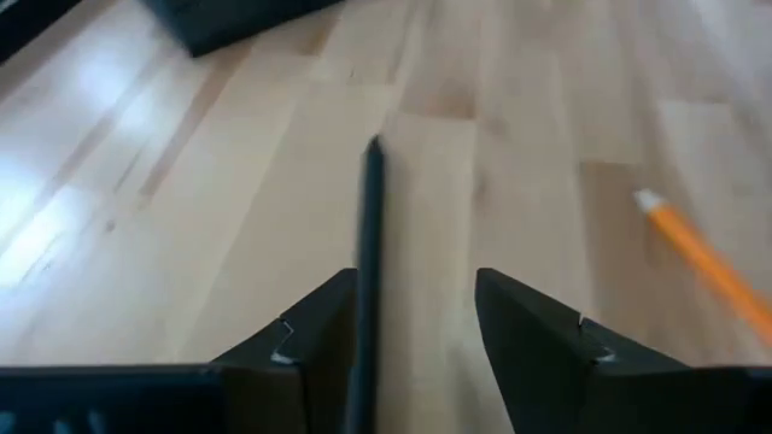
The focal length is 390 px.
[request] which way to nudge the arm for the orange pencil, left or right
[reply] right
